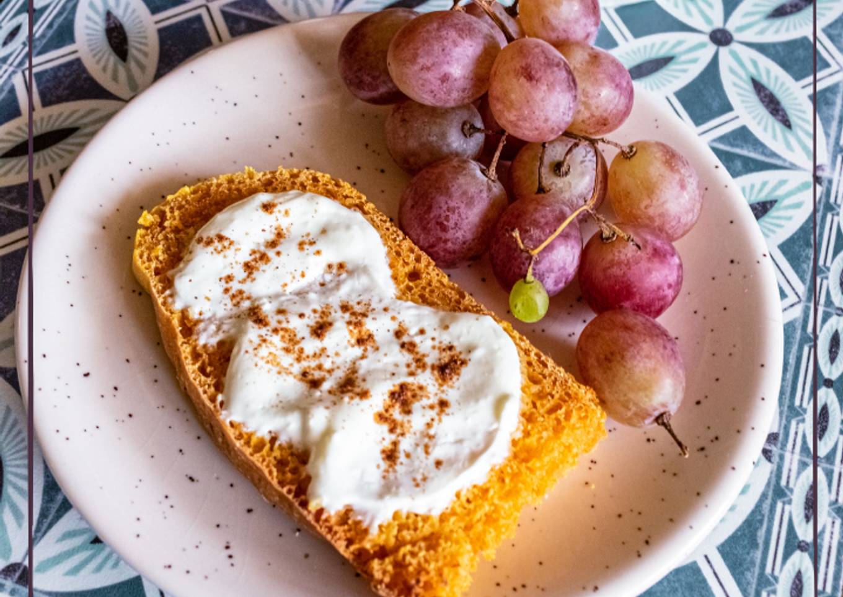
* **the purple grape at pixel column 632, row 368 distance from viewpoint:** 11.4 inches
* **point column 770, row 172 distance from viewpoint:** 14.7 inches
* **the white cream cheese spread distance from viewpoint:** 11.3 inches
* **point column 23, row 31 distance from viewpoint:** 14.2 inches
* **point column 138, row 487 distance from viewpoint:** 11.3 inches
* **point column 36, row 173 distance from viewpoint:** 13.4 inches
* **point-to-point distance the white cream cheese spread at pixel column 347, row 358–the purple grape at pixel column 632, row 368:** 2.6 inches
